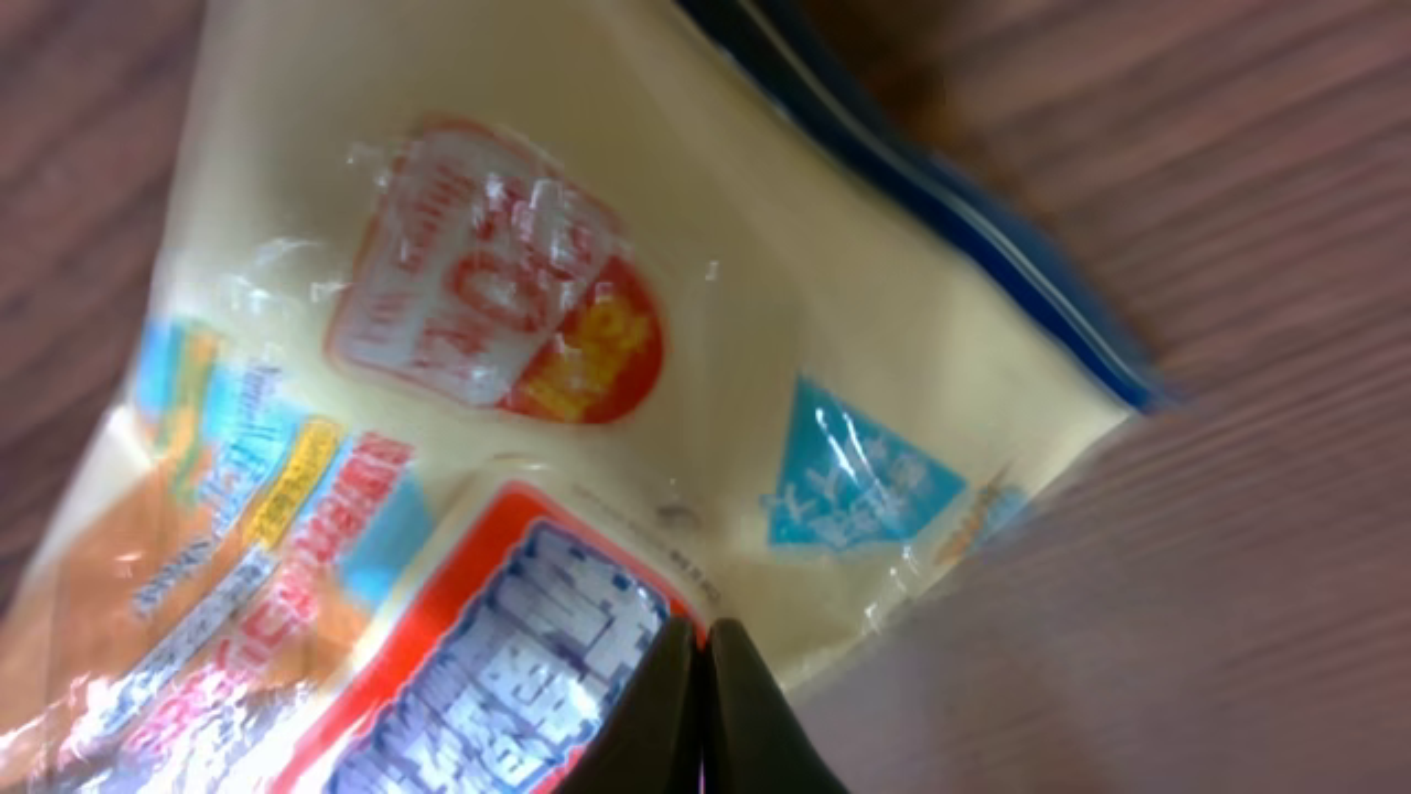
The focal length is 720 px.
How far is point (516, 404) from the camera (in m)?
0.122
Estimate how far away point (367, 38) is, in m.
0.097
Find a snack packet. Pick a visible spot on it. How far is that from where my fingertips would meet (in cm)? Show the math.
Where the fingertips would meet: pixel (697, 656), depth ~ 9.5 cm
Snack packet: pixel (614, 356), depth ~ 12.0 cm
Forward = object depth - fingertip depth = 12.0 - 9.5 = 2.5 cm
Right of the fingertips ~ -1.4 cm
Down from the fingertips ~ -4.1 cm
Straight-line distance = sqrt(forward**2 + right**2 + down**2) = sqrt(2.5**2 + (-1.4)**2 + (-4.1)**2) = 5.0 cm
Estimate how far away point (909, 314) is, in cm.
12.1
